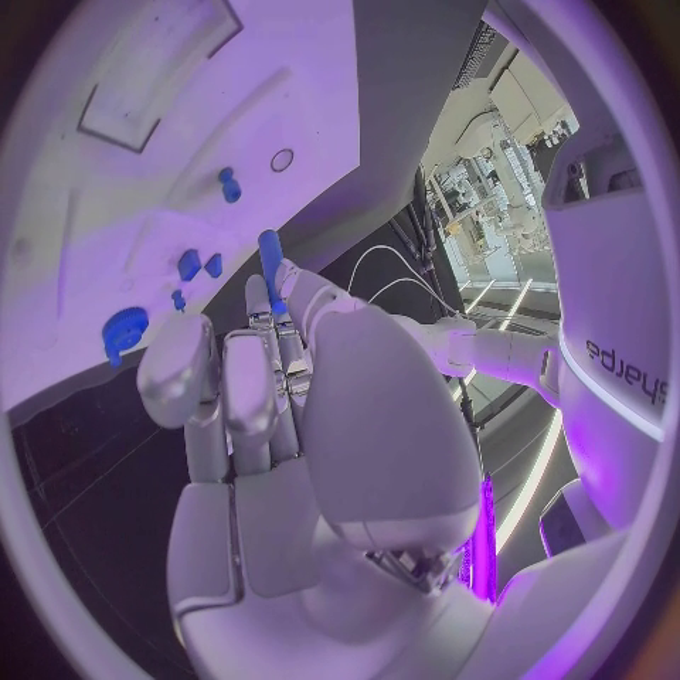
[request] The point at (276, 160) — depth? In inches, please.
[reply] Somewhere near 5.3 in.
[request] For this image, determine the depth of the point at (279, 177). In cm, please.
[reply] I'd say 15.7 cm.
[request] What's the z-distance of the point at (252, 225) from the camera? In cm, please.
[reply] 19.9 cm from the camera.
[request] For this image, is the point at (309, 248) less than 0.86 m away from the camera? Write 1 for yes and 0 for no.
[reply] 1
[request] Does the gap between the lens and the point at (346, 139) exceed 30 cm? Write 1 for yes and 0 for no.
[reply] 0
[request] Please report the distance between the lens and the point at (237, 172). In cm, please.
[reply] The camera is 11.8 cm from the point at (237, 172).
